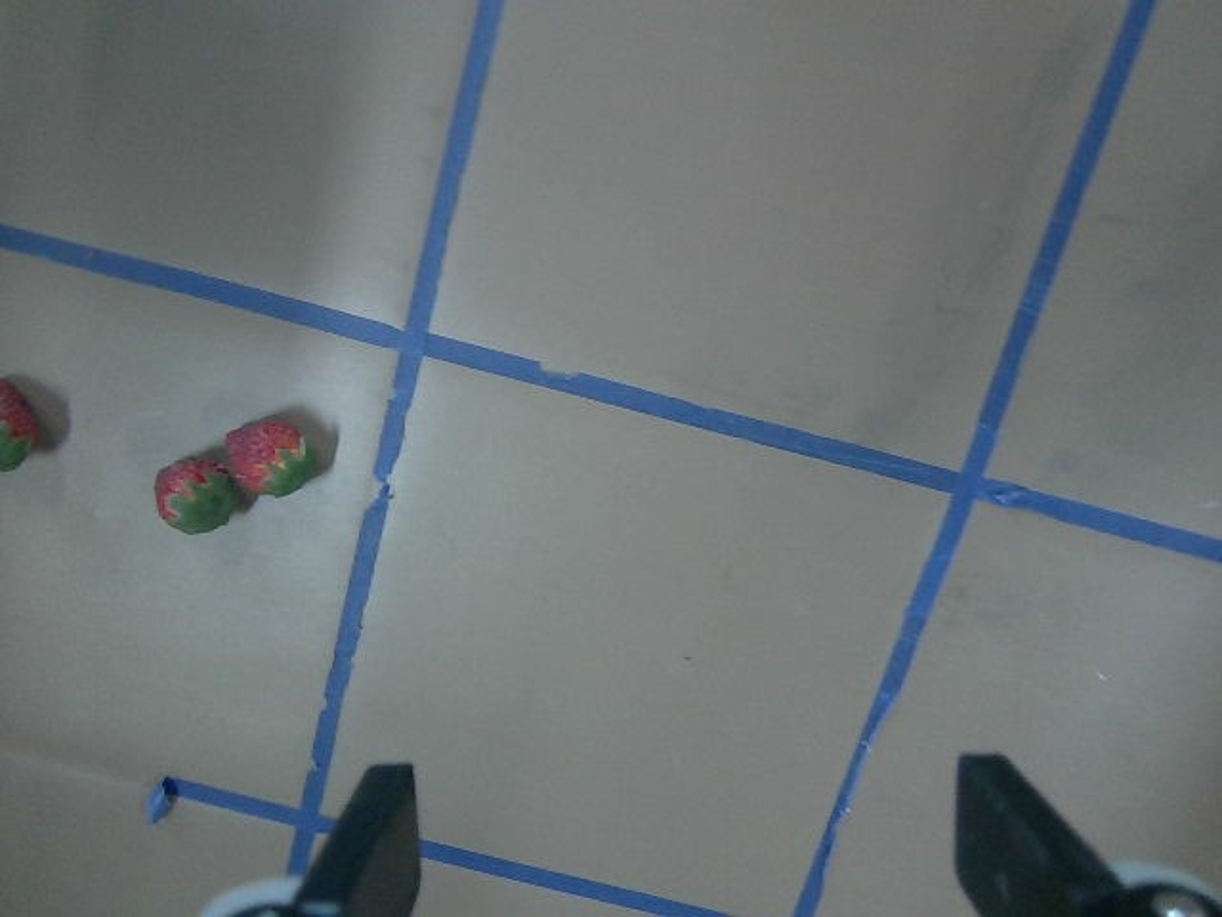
the depth at the strawberry at <270, 453>? I need it in centimetres. approximately 35.6 centimeters
Would you mind estimating how wide the strawberry at <270, 453> is? I need it in centimetres. approximately 3.0 centimeters
